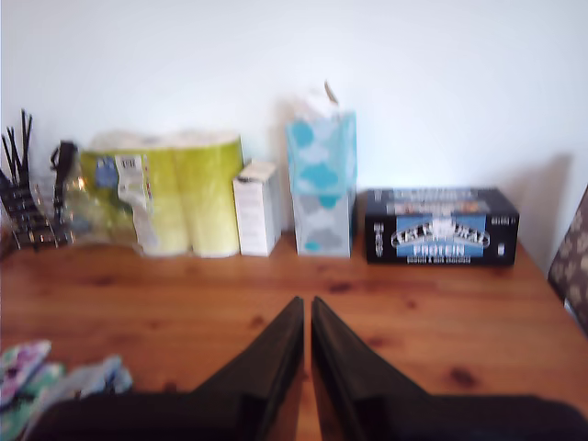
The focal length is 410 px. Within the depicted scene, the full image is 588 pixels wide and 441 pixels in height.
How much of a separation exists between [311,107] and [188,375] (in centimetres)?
42.5

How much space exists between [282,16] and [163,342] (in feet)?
1.783

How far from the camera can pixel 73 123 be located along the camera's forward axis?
2.767 feet

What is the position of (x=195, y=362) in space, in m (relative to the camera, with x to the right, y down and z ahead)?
(-0.127, 0.169, 0.506)

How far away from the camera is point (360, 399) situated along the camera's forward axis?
0.236 feet

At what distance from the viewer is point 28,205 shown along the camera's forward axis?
86.2 cm

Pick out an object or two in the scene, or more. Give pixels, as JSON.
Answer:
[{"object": "tie-dye socks", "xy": [23, 363]}]

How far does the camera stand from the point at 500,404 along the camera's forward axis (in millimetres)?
55

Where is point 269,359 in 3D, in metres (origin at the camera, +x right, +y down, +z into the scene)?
(-0.007, 0.030, 0.090)

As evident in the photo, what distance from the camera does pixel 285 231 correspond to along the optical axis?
84.7 cm

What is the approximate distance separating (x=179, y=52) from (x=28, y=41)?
1.005 feet

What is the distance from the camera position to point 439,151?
2.428 feet

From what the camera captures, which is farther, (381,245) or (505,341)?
(381,245)

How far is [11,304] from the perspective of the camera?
66.4 cm

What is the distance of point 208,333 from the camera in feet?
1.829

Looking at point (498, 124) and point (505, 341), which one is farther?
point (498, 124)

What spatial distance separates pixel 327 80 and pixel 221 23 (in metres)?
0.205
